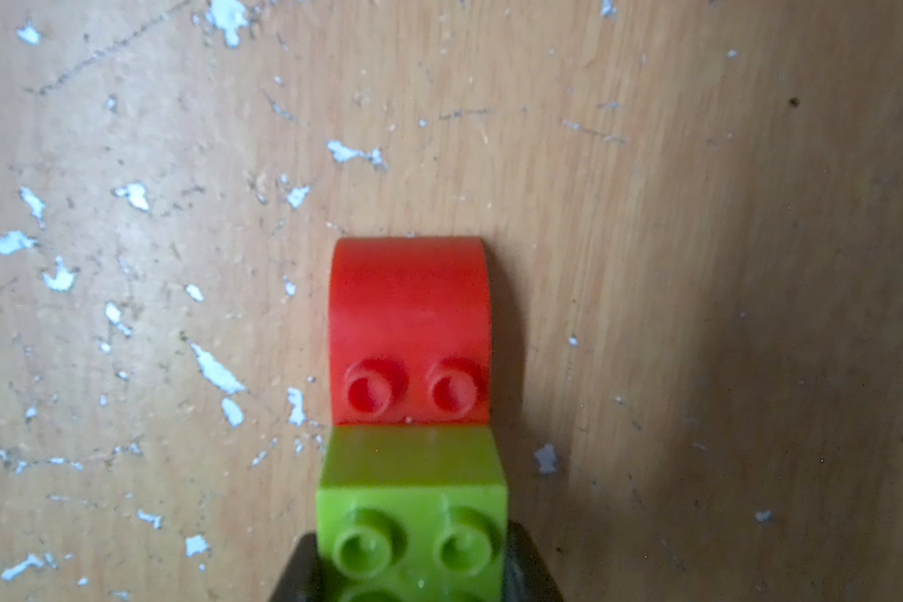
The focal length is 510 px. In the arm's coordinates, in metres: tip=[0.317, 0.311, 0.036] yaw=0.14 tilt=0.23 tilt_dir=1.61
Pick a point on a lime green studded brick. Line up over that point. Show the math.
Lime green studded brick: pixel (413, 486)
Spot straight below the gripper: (399, 558)
Error right in the picture ~ 0.002 m
Error up in the picture ~ 0.021 m
Picture right, in the arm's axes = (cos(yaw), sin(yaw)) = (cos(0.14), sin(0.14)) = (0.990, 0.140)
Picture up, in the arm's axes = (-sin(yaw), cos(yaw)) = (-0.140, 0.990)
Move = error right * picture right + error up * picture up = 0.002 * (0.990, 0.140) + 0.021 * (-0.140, 0.990) = (-0.001, 0.021) m
New position = tip + move = (0.317, 0.311) + (-0.001, 0.021) = (0.316, 0.332) m
Length of the move = sqrt((-0.001)**2 + 0.021**2) = 0.021 m
Lined up to begin with (within 0.02 m)? 0.021 >= 0.02, so no
